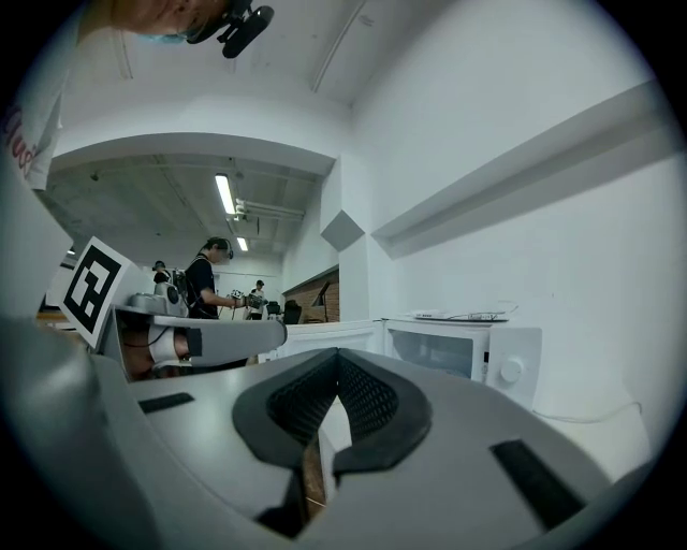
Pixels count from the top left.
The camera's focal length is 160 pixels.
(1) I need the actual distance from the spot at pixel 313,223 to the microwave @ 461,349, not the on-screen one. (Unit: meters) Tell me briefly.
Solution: roughly 2.428 m
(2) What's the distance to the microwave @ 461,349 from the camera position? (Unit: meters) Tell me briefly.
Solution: 0.500 m from the camera.
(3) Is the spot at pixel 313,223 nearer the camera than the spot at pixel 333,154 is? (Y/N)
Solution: N
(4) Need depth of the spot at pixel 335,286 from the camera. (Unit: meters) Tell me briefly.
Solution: 1.978 m from the camera.
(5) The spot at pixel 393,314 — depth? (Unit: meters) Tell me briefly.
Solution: 0.942 m from the camera.
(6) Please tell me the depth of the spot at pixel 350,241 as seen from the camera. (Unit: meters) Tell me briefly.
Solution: Maybe 1.135 m.
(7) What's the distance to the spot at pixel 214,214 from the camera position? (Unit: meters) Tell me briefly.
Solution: Estimated at 3.487 m.
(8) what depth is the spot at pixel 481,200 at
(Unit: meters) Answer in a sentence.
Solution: I'd say 0.521 m.
